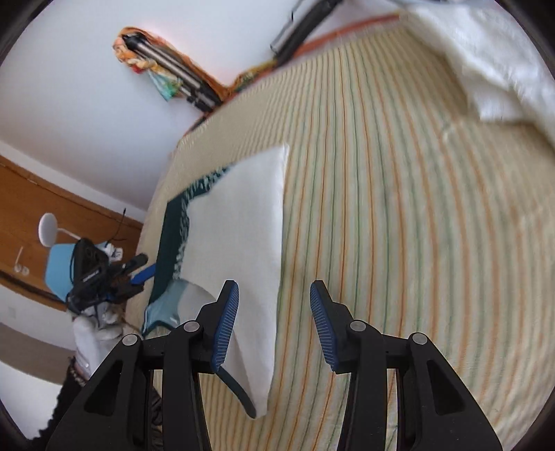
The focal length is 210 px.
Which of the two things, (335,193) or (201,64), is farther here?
(201,64)

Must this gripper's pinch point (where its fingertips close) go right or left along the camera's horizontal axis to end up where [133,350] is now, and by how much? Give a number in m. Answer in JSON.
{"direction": "left", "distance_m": 0.052}

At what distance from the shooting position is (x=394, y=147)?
0.120m

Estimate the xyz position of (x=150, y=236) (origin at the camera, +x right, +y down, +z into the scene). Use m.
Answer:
(-0.280, 0.015, 0.429)

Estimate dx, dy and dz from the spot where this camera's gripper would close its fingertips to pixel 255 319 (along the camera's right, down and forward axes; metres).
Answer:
(-0.014, 0.030, 0.018)

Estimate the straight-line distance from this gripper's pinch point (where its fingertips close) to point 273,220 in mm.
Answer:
59

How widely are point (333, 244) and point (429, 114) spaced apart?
12.1 centimetres

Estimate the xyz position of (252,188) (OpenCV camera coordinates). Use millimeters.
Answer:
(-19, -38, 195)

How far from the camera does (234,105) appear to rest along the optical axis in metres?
0.343

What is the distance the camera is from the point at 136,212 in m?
1.520

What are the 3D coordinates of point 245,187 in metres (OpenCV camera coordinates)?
(-0.027, -0.041, 0.202)

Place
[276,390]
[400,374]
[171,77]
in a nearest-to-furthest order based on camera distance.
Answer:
[400,374], [276,390], [171,77]

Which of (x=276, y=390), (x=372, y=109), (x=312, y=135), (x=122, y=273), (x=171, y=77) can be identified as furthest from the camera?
(x=171, y=77)

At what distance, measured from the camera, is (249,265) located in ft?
0.551

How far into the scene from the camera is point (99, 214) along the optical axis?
4.040 feet

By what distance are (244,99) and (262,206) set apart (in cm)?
26.4

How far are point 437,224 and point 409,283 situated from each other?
3.6 cm

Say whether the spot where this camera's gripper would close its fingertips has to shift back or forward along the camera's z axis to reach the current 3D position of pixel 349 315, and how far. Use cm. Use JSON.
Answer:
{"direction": "back", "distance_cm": 5.0}

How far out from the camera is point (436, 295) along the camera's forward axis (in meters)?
0.080

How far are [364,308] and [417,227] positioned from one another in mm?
54

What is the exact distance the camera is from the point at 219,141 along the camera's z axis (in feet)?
1.052

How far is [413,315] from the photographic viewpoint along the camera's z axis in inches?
3.31

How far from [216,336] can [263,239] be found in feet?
0.336

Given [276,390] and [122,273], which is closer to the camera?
[276,390]

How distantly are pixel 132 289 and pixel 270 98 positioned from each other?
37.9cm

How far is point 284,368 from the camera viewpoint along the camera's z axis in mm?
121

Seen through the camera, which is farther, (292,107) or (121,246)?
(121,246)
